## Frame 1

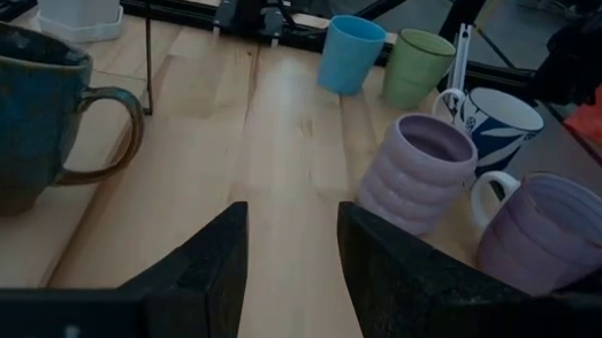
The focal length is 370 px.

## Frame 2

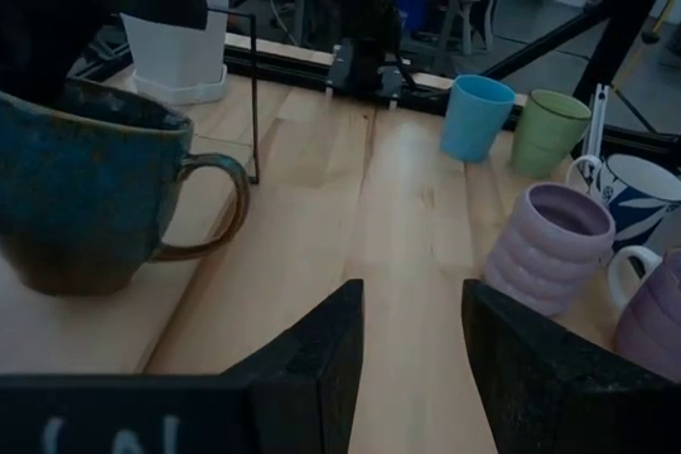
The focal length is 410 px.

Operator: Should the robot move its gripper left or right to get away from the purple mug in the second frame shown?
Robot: Left.
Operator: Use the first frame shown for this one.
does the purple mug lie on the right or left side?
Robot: Right.
